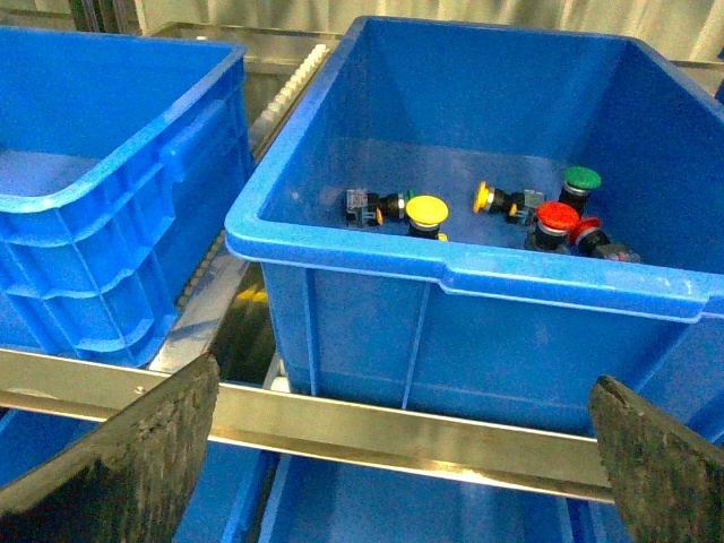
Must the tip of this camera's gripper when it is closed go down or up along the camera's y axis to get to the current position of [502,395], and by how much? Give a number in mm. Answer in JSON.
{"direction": "down", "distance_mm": 56}

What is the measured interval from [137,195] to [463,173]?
431 millimetres

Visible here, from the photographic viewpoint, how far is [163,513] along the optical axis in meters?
0.08

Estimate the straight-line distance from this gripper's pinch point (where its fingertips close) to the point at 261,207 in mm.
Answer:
167

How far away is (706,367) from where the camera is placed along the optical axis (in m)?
0.25

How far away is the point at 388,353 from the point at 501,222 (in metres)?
0.31

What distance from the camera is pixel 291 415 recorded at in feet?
1.09

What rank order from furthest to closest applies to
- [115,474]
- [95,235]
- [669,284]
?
[95,235] → [669,284] → [115,474]

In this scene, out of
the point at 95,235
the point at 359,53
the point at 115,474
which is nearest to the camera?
the point at 115,474

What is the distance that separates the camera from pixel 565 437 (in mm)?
295

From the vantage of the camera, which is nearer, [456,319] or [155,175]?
[456,319]

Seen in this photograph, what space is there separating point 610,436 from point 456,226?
1.446ft

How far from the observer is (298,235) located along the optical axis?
22.3 centimetres

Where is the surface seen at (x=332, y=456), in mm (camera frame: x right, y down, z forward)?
(-22, 134, 338)

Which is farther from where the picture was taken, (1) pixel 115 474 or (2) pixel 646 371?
(2) pixel 646 371

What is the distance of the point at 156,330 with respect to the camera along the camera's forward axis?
360 millimetres

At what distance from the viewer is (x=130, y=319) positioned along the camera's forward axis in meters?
0.33

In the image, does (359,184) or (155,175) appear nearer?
(155,175)

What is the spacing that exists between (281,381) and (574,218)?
12.76 inches

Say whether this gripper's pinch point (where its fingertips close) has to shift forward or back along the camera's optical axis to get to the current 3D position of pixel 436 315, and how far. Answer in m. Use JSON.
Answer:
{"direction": "forward", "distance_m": 0.148}

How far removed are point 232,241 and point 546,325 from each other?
16.9cm

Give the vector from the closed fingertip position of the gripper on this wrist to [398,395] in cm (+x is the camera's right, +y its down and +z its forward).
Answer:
(1.7, 6.0, 21.4)

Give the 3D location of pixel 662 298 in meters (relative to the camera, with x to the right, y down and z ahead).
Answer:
(0.136, 0.009, 0.202)

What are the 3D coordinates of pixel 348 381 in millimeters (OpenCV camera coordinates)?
(-9, 72, 314)

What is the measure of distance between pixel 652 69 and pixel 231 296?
49.2 cm

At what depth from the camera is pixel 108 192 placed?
281 mm

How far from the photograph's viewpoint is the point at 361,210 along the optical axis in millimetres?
505
